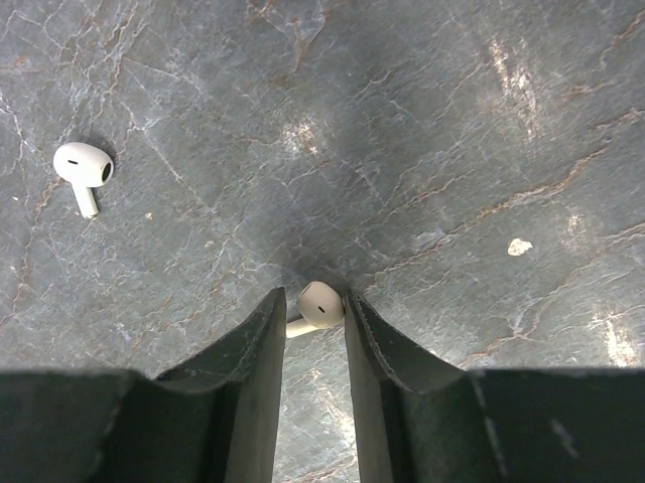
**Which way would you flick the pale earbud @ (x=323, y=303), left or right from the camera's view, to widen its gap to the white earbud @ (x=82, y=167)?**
Right

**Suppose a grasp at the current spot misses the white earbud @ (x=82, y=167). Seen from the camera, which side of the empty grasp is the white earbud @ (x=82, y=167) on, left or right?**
Left

